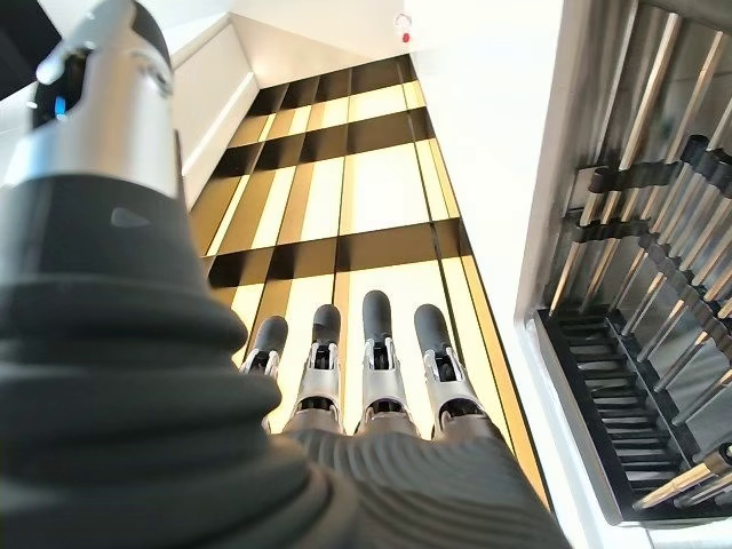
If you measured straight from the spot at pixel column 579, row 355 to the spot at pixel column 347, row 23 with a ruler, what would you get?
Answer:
~145.1 centimetres
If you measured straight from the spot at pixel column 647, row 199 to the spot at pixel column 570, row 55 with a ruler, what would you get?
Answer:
~14.3 centimetres
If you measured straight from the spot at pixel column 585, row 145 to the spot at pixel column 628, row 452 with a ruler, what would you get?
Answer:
~27.1 centimetres
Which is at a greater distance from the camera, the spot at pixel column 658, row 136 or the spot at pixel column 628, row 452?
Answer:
the spot at pixel column 628, row 452
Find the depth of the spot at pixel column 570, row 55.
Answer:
~23.2 centimetres
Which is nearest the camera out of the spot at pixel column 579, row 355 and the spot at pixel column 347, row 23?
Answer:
the spot at pixel column 579, row 355
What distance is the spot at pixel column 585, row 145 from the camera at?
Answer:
~27.9 centimetres
